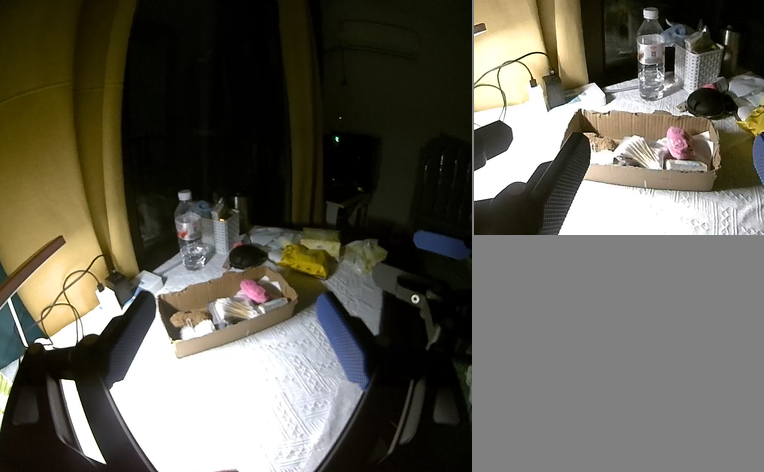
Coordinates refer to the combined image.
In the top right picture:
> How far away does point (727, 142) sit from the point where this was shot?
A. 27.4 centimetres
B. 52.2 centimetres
B. 52.2 centimetres
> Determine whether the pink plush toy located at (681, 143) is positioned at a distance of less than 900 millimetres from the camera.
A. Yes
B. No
A. Yes
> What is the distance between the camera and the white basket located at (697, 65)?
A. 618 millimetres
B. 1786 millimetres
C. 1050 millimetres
A. 618 millimetres
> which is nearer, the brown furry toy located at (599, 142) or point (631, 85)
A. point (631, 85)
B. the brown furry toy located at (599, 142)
B. the brown furry toy located at (599, 142)
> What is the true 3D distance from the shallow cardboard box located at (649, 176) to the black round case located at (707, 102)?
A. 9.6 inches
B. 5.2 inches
A. 9.6 inches
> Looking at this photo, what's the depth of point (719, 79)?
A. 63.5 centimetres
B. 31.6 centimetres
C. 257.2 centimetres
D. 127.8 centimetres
A. 63.5 centimetres
